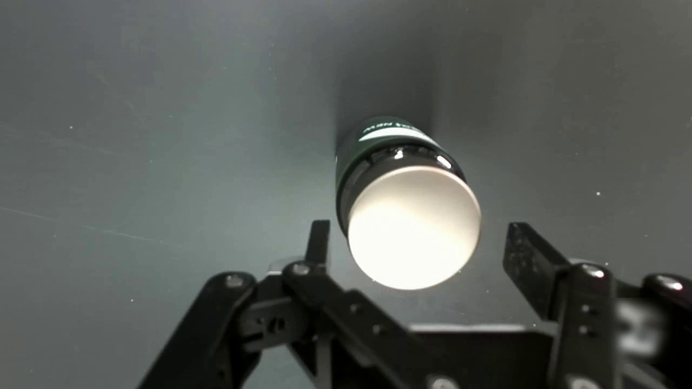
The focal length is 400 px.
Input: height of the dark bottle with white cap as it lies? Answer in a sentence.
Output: I'd say 4.4 inches.
